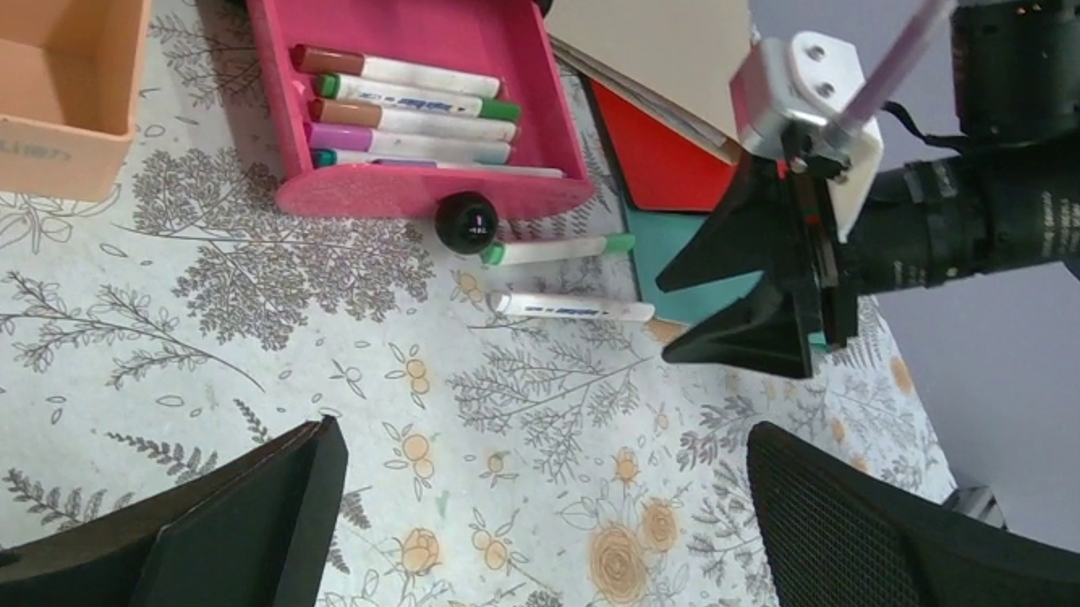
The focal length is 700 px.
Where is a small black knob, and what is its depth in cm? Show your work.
Position in the image: (463, 220)
Edge pixels: (467, 191), (467, 254)
Apparent span = 254 - 191 = 63 px
Physical span ~ 3.0 cm
Depth = focal length * physical span / apparent span = 700 * 3.0 / 63 = 33.3 cm
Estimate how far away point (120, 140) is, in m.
0.223
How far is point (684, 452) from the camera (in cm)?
42.6
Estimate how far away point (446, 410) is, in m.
0.323
